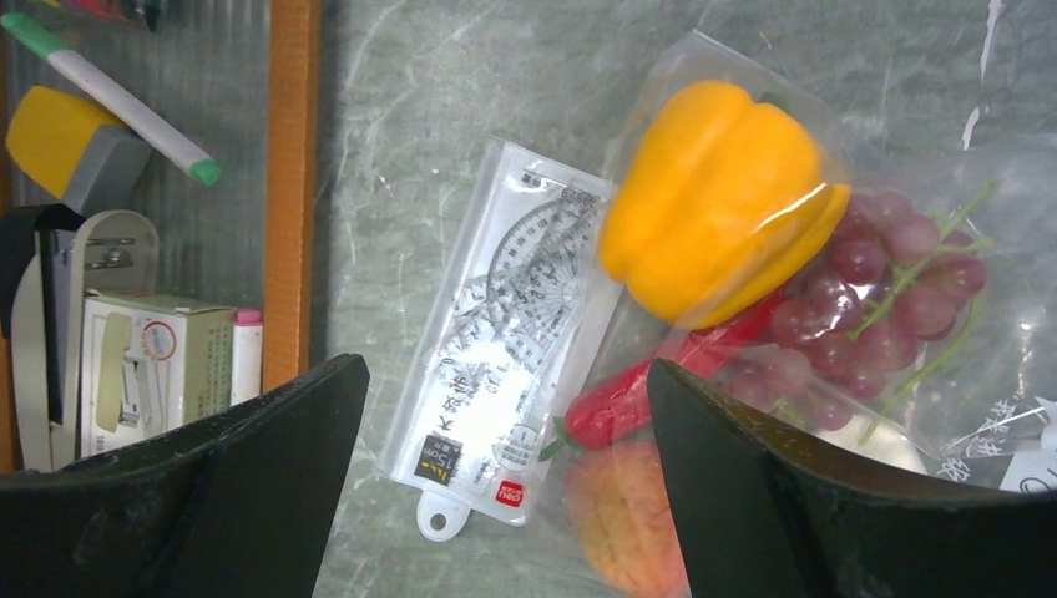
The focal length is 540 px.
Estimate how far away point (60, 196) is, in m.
0.24
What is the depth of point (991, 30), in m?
0.22
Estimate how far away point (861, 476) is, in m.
0.07
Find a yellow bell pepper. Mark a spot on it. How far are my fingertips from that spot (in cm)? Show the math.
Where the fingertips would meet: at (505, 365), depth ≈ 14.9 cm
Yellow bell pepper: at (724, 214), depth ≈ 17.2 cm
Ahead = object depth - fingertip depth = 17.2 - 14.9 = 2.3 cm
Right of the fingertips ≈ 7.0 cm
Down from the fingertips ≈ -4.6 cm
Distance = sqrt(ahead^2 + right^2 + down^2) = sqrt(2.3^2 + 7.0^2 + (-4.6)^2) = 8.7 cm
